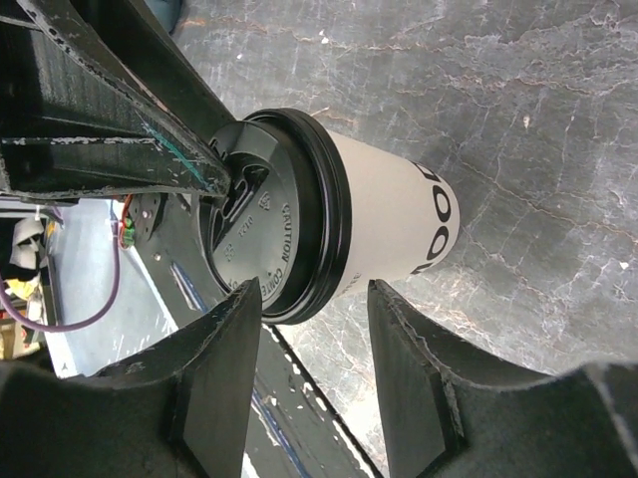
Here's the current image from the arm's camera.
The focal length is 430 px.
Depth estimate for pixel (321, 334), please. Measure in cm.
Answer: Approx. 31.7 centimeters
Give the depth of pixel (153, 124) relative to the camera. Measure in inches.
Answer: Approx. 6.1 inches
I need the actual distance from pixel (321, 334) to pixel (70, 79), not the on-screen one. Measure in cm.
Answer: Approx. 23.0 centimeters
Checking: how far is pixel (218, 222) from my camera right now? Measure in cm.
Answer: Approx. 18.3 centimeters
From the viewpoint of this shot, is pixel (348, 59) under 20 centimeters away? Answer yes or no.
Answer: No
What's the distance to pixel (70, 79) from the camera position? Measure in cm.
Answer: Approx. 14.2 centimeters
